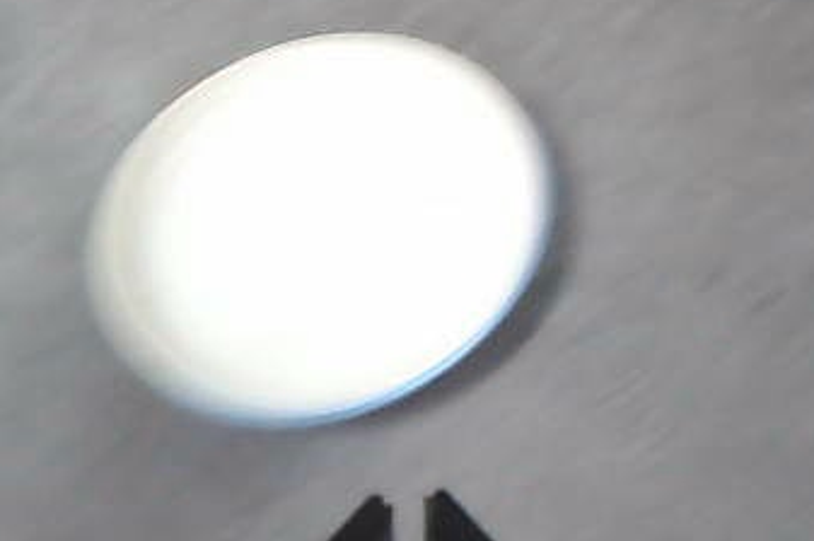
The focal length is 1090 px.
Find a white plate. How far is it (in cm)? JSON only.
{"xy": [317, 230], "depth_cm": 51.8}
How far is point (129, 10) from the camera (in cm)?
64.7
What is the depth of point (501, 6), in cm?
58.8
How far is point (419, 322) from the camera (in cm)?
47.9
